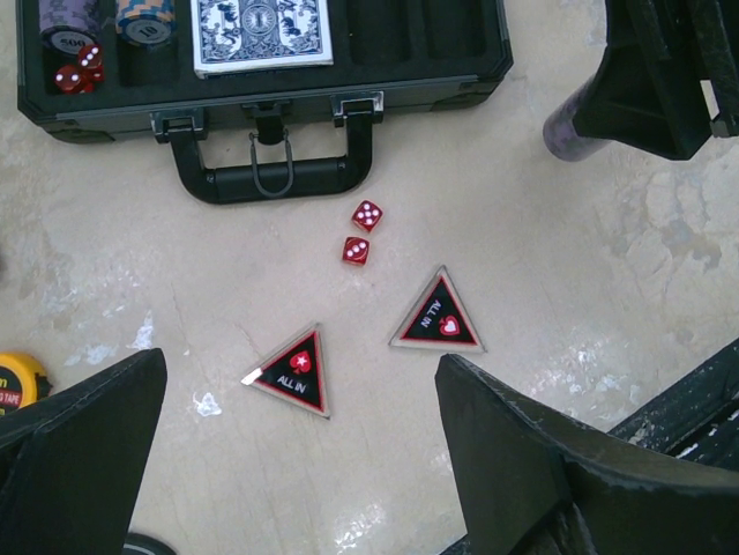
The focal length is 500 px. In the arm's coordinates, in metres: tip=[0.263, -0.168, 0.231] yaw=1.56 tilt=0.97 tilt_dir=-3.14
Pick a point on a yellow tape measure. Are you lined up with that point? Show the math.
Yellow tape measure: pixel (0, 389)
Where the gripper would land if lowered straight down: (319, 354)
Gap right in the image ≈ -0.223 m
Gap up in the image ≈ -0.025 m
Image right, in the arm's axes = (cos(yaw), sin(yaw)) = (cos(1.56), sin(1.56)) = (0.011, 1.000)
Image up, in the arm's axes = (-sin(yaw), cos(yaw)) = (-1.000, 0.011)
Move = gap right × image right + gap up × image up = -0.223 × (0.011, 1.000) + (-0.025) × (-1.000, 0.011) = (0.023, -0.223) m
Target = tip + move = (0.263, -0.168) + (0.023, -0.223) = (0.286, -0.391) m
Distance to move = √(0.023² + (-0.223)²) = 0.224 m
Lined up (within 0.02 m)? 0.224 ≥ 0.02, so no
